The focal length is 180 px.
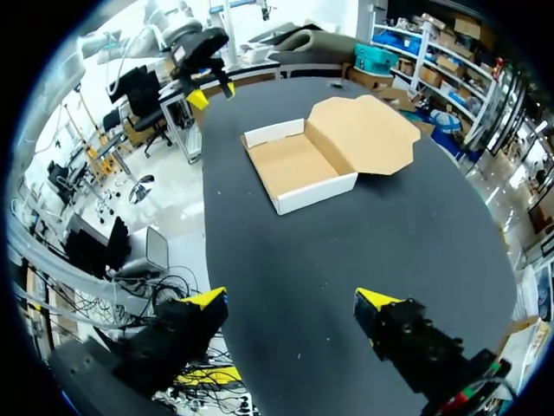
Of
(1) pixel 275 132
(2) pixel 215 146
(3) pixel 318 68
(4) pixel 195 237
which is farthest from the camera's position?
(3) pixel 318 68

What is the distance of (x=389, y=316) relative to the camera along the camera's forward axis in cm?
6.3

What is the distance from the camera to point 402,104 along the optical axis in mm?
1364

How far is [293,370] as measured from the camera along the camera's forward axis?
0.577ft

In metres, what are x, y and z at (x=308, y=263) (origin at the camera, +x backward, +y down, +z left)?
(-0.249, 0.058, -0.028)

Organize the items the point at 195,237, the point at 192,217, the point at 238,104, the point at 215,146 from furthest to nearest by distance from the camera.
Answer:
the point at 192,217 > the point at 195,237 > the point at 238,104 > the point at 215,146

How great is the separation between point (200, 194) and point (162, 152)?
113.3cm

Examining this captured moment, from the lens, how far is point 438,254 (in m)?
0.24

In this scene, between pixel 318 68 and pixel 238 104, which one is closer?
pixel 238 104

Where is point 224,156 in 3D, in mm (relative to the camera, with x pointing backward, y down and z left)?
(-371, -146, 144)

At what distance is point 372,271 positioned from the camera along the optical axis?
238mm

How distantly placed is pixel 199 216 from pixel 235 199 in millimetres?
1055

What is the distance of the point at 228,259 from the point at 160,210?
1442mm

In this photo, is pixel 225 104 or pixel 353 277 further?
pixel 225 104

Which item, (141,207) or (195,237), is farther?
(141,207)

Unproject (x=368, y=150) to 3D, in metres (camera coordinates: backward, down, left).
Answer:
(-0.285, -0.127, -0.142)

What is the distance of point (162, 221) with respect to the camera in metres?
1.21

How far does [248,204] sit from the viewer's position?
0.989ft

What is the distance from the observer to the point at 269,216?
0.947 ft

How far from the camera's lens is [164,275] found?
851 millimetres

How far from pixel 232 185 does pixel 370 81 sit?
200.6cm

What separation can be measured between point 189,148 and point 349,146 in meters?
1.67

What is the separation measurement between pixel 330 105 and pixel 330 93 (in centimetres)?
30.4
